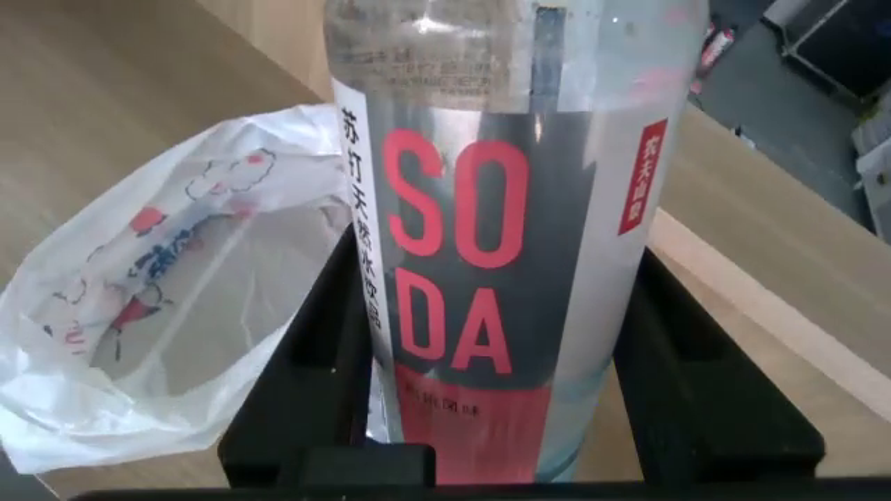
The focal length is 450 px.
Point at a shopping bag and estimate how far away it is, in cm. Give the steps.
Position in the image: (166, 306)
Edges: (148, 162), (195, 450)
Size in pixels = sqrt((195 - 148)**2 + (450 - 162)**2) = 292 px
Physical size ~ 24.1 cm
Depth = focal length * physical size / size in pixels = 450 * 24.1 / 292 = 37.1 cm
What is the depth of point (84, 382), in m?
0.288
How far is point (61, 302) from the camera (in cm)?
34.3
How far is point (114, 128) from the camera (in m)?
0.488
